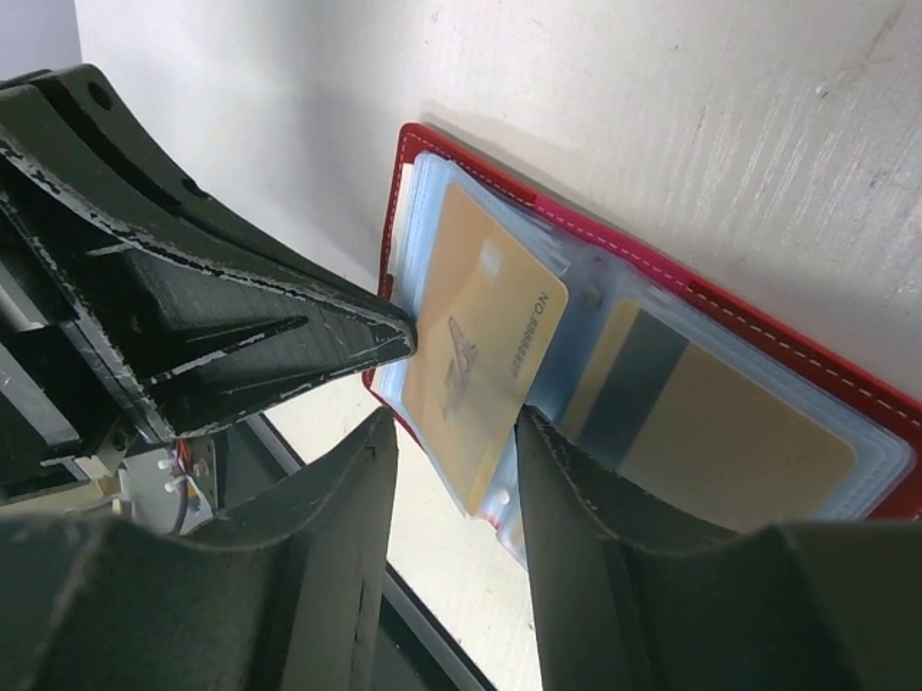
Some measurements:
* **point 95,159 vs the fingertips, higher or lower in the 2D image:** higher
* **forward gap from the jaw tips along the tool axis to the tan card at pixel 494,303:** 0.024 m
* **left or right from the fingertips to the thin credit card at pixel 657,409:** right
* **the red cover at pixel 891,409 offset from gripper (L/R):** 0.076 m right
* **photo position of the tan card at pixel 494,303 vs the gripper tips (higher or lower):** higher
